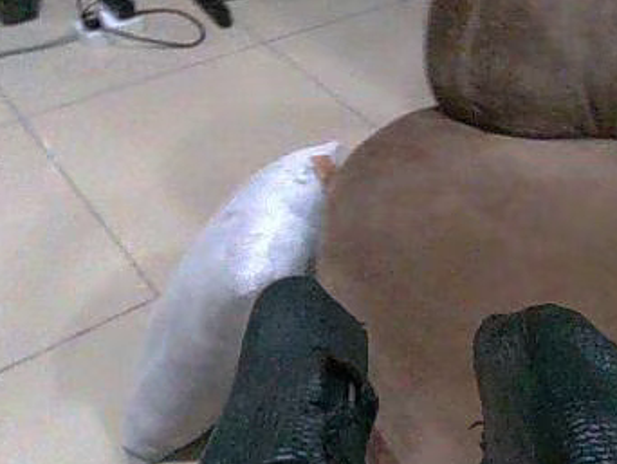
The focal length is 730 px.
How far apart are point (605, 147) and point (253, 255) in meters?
0.41

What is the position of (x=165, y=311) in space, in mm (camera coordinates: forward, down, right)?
(840, 91, -160)

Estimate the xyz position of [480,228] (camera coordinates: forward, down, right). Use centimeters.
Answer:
(67.9, -0.3, 16.3)

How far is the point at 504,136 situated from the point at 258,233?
295mm

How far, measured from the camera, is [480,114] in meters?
0.80

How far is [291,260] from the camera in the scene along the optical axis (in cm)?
72.1

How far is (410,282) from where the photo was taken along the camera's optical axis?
2.103ft

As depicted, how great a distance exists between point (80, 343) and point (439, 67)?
0.64 m

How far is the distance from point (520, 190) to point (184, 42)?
44.13 inches

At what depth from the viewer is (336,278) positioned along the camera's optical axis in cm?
67.0

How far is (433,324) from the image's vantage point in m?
0.61

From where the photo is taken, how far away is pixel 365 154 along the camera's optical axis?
79.6 centimetres

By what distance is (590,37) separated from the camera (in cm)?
74.2

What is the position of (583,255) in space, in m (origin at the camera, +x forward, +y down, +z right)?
(0.653, 0.022, 0.252)

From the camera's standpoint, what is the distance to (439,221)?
691 millimetres

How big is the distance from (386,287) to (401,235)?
0.210 feet

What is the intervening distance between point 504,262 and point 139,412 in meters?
0.49

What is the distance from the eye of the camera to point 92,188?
130.9cm
